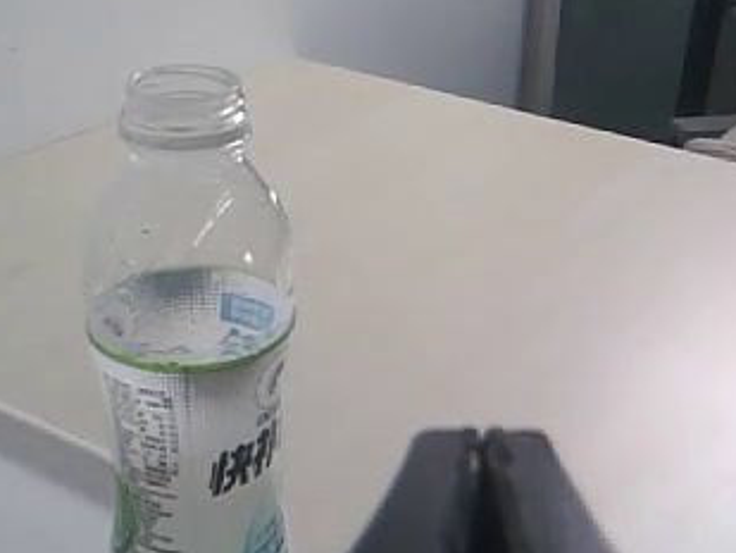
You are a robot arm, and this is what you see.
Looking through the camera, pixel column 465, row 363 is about 668 millimetres away.
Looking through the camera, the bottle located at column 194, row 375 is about 386 millimetres away.
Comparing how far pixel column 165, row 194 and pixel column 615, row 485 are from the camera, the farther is pixel column 615, row 485.
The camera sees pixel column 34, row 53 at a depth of 874 millimetres.
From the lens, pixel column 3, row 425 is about 598 millimetres away.
